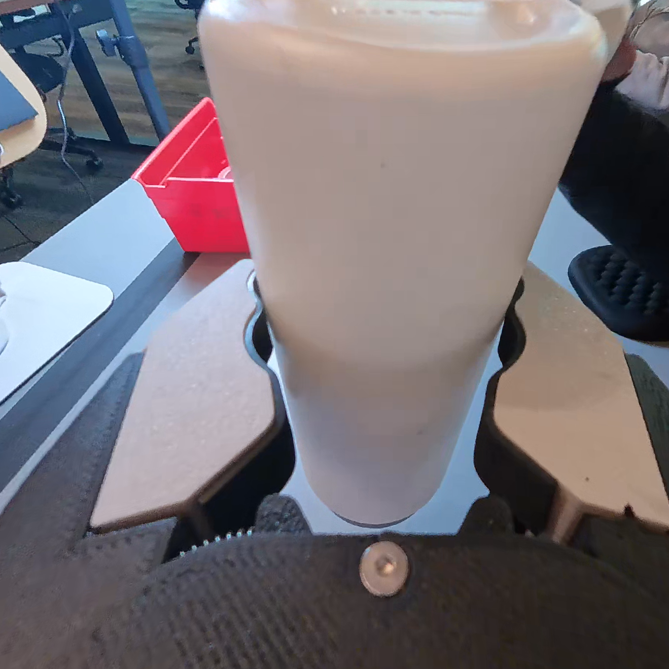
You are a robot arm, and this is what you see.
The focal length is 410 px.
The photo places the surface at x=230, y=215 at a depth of 43.5 centimeters.
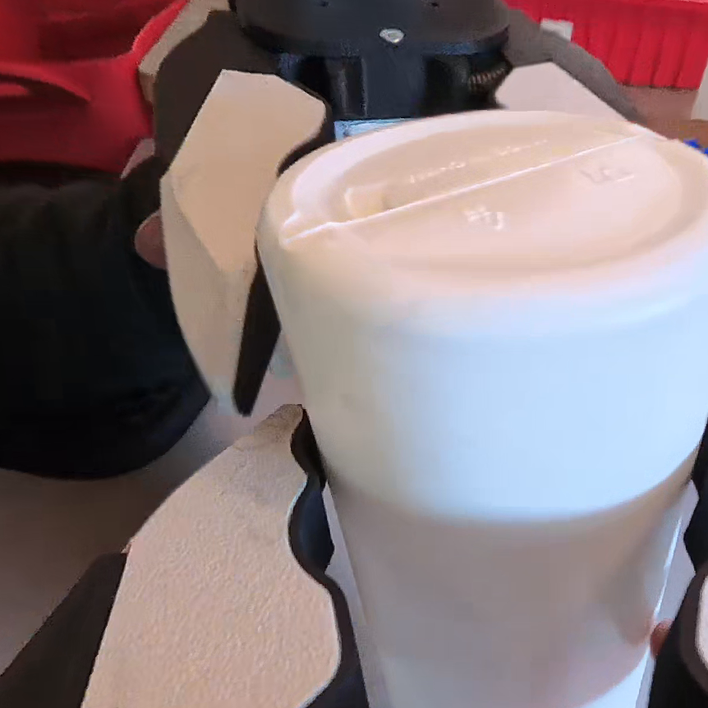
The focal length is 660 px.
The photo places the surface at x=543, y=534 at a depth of 9.1 centimeters.
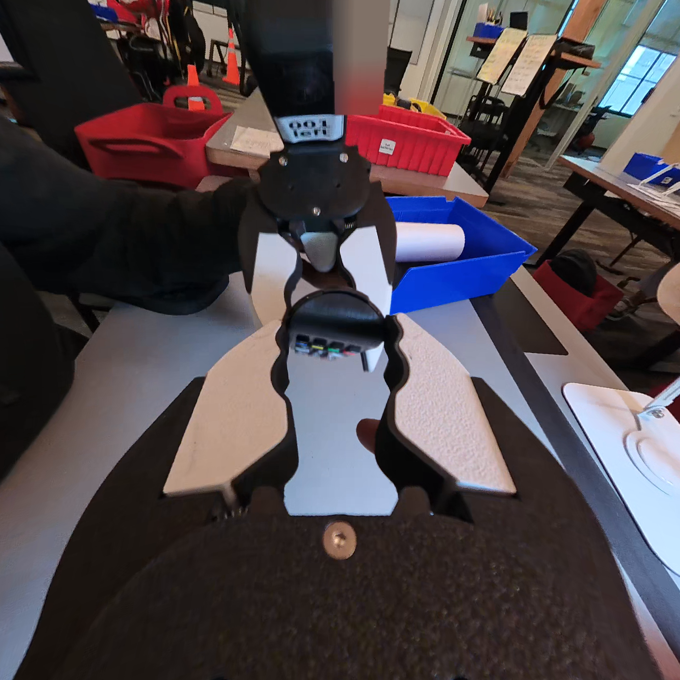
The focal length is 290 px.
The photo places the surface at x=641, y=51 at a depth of 387.6 centimeters.
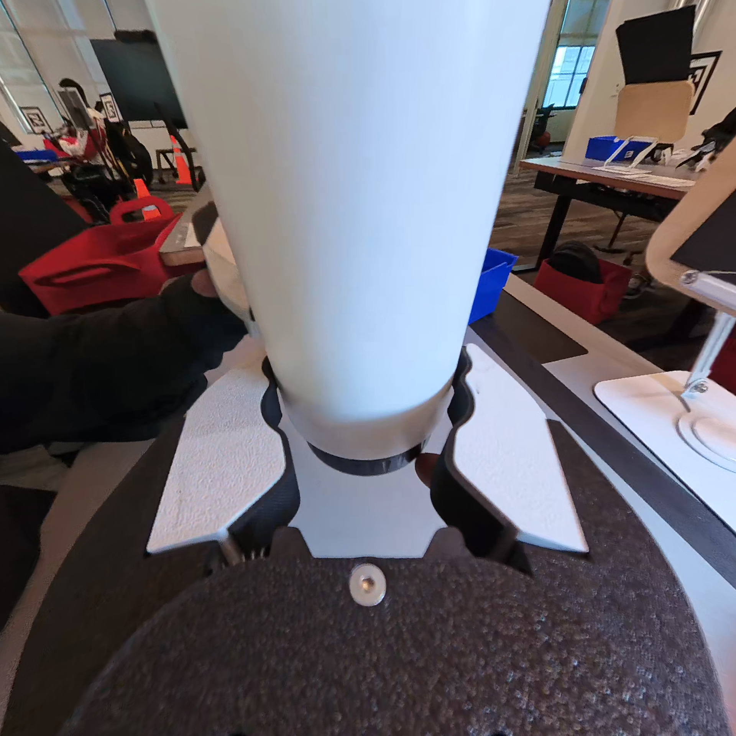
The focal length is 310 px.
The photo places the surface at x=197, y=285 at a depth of 22.1 centimeters.
